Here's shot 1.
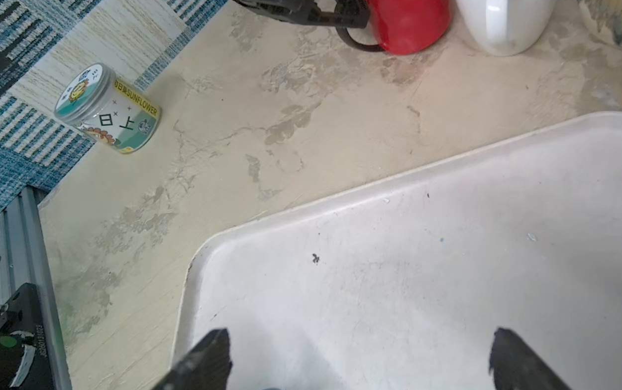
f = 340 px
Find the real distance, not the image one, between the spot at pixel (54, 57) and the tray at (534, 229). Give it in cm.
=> 67.8
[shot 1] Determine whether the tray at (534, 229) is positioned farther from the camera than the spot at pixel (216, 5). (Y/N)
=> N
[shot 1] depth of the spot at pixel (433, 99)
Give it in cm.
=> 28.6
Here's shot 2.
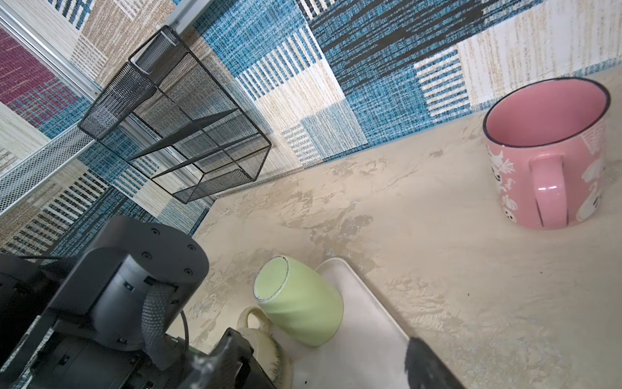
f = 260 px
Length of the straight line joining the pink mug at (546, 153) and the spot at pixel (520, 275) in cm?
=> 12.2
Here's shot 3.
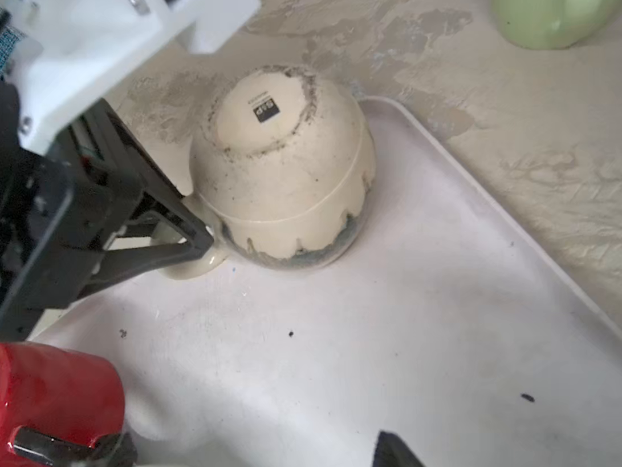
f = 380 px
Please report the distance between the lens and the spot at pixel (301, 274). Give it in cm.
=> 24.8
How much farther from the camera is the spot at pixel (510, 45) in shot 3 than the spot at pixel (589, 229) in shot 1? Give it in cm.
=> 8.4
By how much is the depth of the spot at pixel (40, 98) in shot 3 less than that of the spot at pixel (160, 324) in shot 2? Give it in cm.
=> 6.0
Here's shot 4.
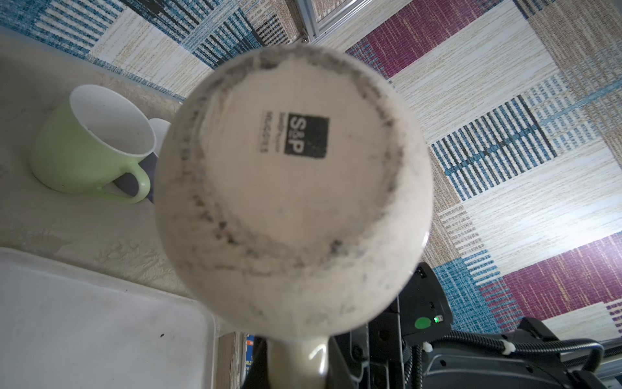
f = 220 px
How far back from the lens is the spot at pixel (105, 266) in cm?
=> 25.5
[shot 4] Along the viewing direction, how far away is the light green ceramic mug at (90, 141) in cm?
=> 20.9
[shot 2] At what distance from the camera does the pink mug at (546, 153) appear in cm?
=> 20.6
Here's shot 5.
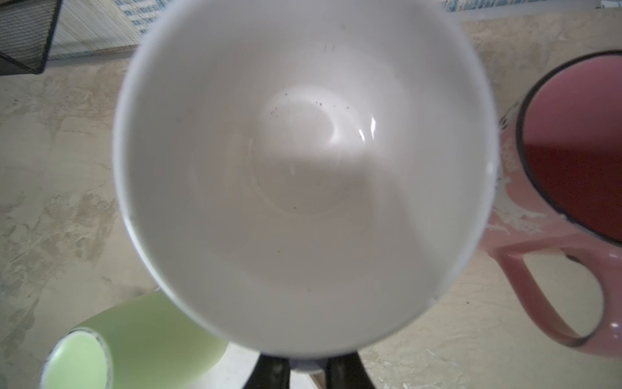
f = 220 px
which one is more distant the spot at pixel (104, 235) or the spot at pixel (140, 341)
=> spot at pixel (104, 235)
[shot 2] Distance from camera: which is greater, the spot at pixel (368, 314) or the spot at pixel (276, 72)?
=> spot at pixel (276, 72)
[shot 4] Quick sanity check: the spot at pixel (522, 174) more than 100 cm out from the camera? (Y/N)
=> N
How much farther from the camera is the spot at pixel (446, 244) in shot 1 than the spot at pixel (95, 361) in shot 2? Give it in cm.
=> 5.6
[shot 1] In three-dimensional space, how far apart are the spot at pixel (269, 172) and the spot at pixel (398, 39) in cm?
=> 17.8
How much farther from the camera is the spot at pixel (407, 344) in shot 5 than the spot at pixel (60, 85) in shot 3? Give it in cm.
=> 8.0
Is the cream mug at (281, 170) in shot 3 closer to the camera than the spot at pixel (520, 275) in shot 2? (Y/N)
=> Y
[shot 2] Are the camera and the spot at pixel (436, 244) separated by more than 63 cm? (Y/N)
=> N
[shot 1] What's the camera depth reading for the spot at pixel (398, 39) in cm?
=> 29.9
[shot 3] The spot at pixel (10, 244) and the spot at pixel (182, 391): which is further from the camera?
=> spot at pixel (182, 391)
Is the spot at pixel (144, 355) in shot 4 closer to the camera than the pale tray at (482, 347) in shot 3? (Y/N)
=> N
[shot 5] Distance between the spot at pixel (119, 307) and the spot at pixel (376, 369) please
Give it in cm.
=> 21.1
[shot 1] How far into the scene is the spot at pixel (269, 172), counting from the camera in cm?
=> 35.5
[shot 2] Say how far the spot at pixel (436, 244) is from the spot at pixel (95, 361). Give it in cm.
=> 34.6
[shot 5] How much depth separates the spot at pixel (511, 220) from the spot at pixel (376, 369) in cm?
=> 7.3
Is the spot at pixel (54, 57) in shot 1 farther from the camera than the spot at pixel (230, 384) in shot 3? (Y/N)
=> Y
